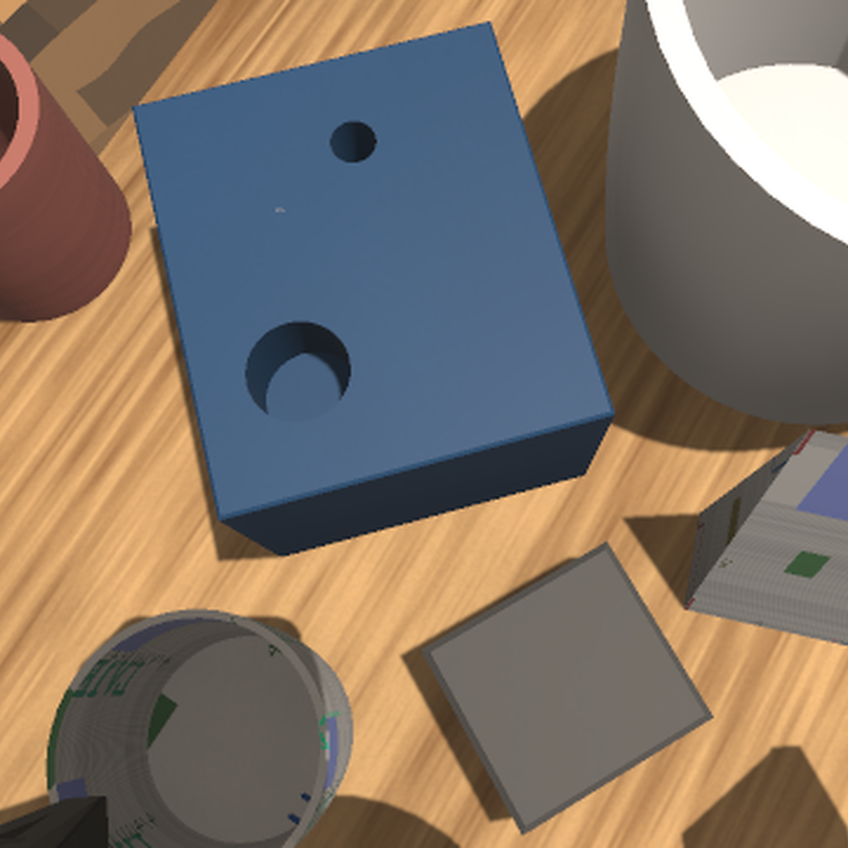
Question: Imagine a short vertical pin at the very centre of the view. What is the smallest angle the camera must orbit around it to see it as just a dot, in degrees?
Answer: 15

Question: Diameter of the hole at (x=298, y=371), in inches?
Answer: 0.6

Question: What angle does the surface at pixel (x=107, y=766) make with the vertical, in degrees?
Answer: 2

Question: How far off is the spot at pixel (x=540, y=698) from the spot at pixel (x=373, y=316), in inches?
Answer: 2.4

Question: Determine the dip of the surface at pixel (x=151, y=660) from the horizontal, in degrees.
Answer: 88

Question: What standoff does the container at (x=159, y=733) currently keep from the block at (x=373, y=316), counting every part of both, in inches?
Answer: 0.4

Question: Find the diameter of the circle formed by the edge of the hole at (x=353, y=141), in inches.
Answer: 0.3

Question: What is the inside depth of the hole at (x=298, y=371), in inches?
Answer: 0.5

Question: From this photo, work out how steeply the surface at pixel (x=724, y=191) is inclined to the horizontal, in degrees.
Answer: 90

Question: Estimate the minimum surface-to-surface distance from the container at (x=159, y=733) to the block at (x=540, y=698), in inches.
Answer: 0.5

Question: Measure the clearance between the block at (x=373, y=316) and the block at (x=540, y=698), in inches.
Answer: 0.5

